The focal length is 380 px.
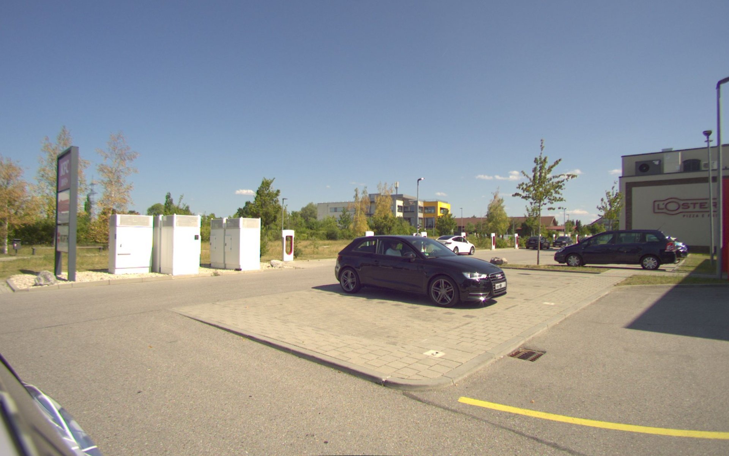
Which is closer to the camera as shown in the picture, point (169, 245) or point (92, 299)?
point (92, 299)

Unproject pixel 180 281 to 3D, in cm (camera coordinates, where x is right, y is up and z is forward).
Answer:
(-635, -190, 1349)

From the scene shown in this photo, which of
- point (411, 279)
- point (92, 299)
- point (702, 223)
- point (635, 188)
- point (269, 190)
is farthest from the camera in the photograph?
point (635, 188)

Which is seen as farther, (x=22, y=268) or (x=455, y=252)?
(x=22, y=268)

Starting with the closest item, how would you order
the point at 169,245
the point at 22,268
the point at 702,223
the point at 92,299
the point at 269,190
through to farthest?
the point at 92,299, the point at 169,245, the point at 22,268, the point at 269,190, the point at 702,223

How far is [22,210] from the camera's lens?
2566cm

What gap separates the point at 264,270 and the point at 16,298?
341 inches

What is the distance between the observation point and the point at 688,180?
1296 inches

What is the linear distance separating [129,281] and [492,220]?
63.0 meters

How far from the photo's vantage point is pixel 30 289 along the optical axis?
11331 millimetres

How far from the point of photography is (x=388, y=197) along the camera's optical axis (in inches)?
2393

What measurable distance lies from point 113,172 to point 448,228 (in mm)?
47288

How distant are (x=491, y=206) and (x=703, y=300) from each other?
61821mm

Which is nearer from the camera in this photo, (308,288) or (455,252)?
(455,252)

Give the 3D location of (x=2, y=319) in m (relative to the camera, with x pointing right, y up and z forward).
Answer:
(-6.33, -1.60, 6.74)

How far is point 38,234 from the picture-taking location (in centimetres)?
3142

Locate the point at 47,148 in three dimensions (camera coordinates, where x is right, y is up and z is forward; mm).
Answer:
(-23412, 5710, 28493)

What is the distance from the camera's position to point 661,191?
112 ft

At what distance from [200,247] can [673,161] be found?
135ft

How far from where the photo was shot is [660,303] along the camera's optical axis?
25.4 feet

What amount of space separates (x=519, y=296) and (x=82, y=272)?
16.4 m

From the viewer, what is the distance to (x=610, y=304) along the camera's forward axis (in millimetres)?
8013

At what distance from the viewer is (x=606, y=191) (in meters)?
27.1
